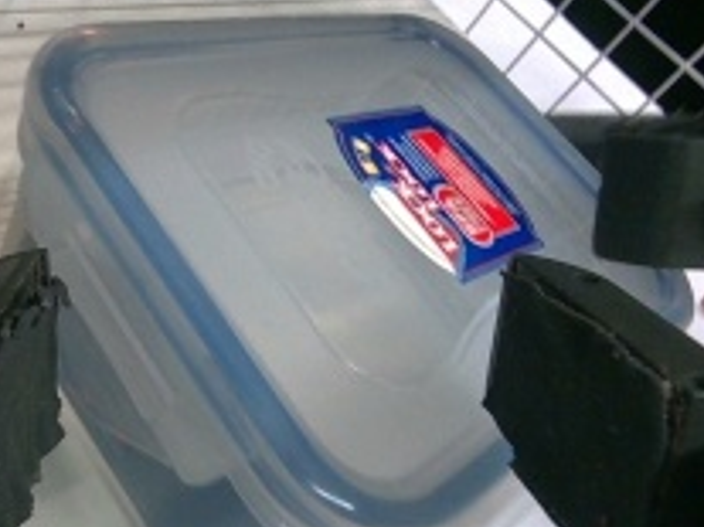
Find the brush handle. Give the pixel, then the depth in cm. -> not in frame
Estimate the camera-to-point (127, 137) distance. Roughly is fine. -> 11cm
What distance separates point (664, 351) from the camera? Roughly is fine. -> 8cm
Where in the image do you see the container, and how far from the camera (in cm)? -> (287, 297), 10cm
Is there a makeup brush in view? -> no
